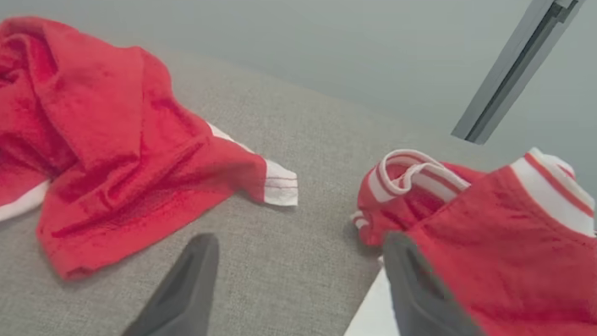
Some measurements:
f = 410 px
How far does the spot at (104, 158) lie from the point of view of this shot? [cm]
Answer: 19.6 centimeters.
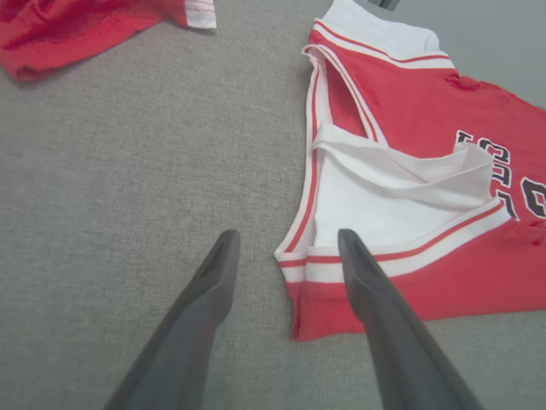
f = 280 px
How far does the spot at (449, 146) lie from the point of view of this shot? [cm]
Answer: 22.4 centimeters.
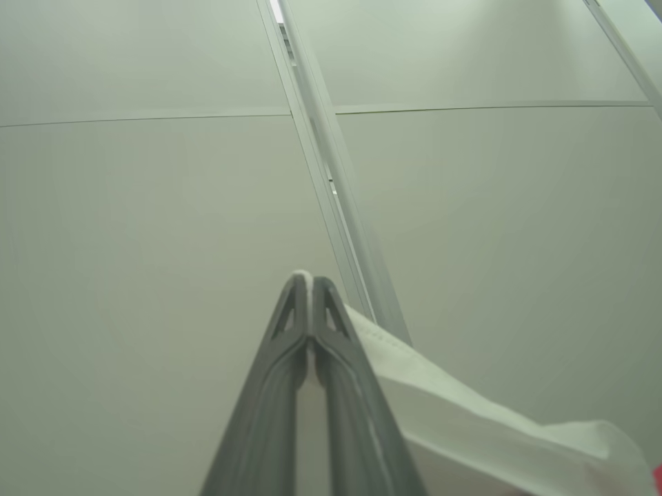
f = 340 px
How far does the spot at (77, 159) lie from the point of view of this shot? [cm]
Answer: 40.7 centimeters.
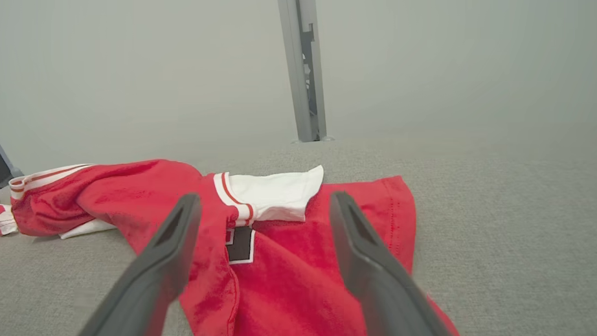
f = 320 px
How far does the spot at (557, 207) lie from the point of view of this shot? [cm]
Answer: 27.6 centimeters.
